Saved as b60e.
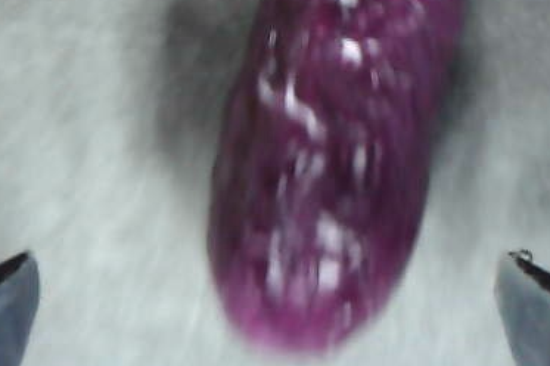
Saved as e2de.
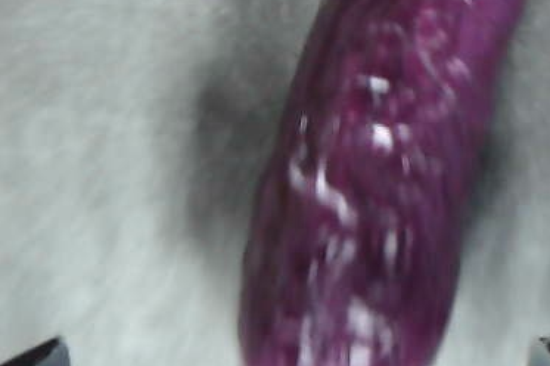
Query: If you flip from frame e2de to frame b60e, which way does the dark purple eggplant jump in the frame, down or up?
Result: up
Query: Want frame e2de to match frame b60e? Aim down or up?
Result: down
